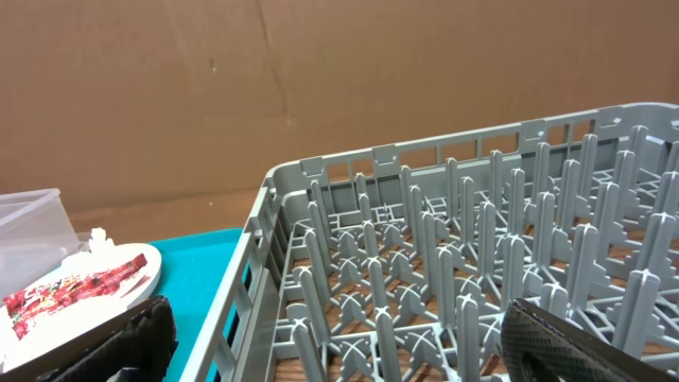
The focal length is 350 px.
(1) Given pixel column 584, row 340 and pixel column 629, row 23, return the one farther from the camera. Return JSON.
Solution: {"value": "pixel column 629, row 23"}
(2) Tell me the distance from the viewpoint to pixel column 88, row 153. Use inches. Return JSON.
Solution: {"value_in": 26.2}
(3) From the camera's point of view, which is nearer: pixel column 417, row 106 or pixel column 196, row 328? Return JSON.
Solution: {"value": "pixel column 196, row 328"}
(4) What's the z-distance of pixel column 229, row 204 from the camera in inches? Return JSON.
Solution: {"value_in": 24.5}
